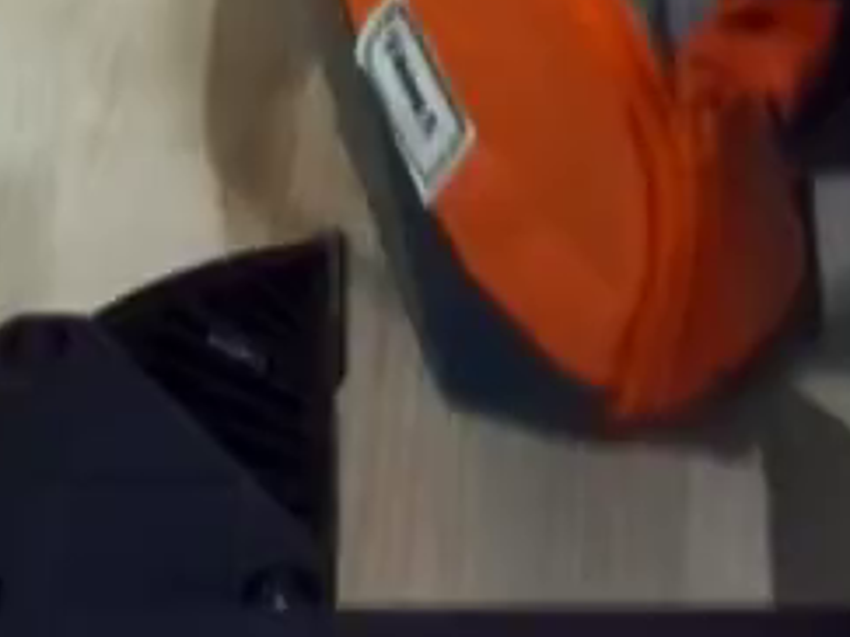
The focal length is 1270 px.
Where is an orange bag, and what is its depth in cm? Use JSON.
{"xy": [582, 180], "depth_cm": 20.7}
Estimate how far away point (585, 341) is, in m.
0.224
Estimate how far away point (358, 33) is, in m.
0.254
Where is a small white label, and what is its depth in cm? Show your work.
Position in the image: (431, 131)
Edges: (377, 11), (451, 173)
Size in pixels = sqrt((451 - 377)^2 + (173 - 11)^2) = 178 px
Physical size ≈ 3.5 cm
Depth = focal length * physical size / size in pixels = 1270 * 3.5 / 178 = 25.0 cm
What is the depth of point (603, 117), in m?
0.195
